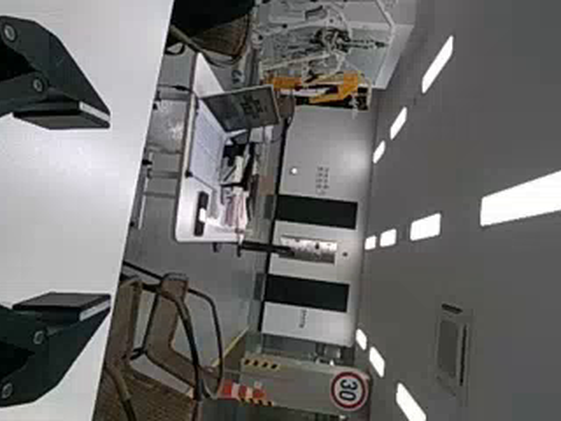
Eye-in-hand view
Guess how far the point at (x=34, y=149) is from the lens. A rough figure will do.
16in
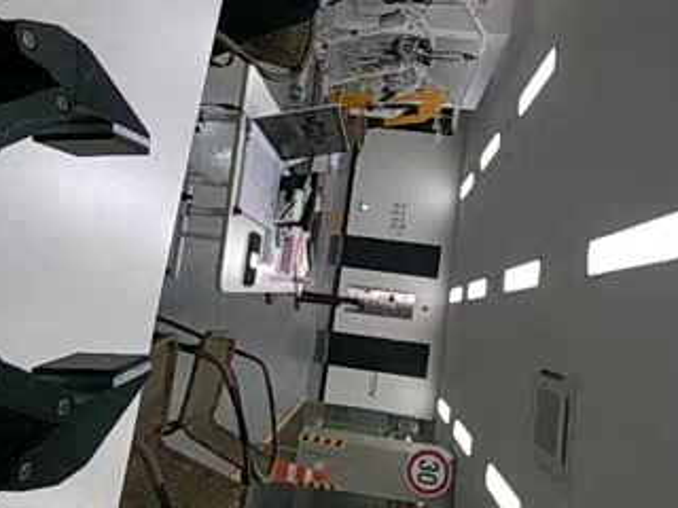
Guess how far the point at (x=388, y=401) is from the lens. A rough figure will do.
382in
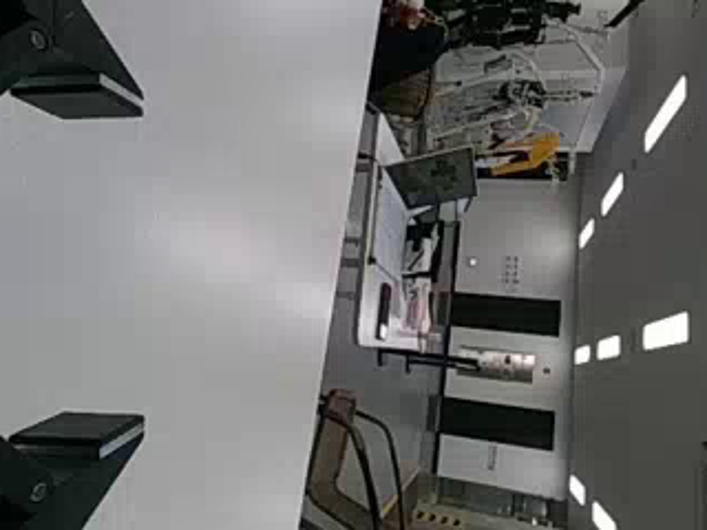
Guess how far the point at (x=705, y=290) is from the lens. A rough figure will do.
156in
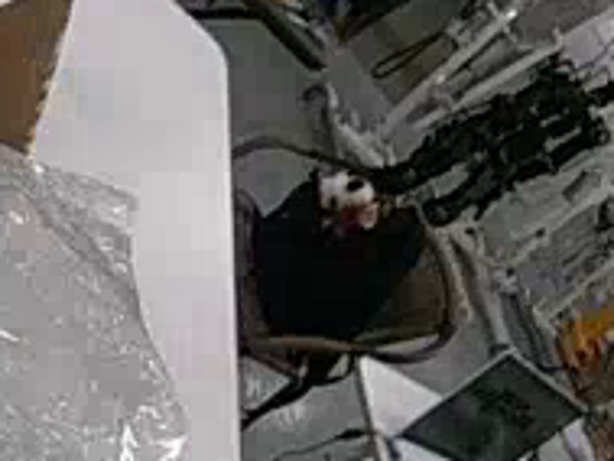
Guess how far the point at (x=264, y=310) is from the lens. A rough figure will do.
61in
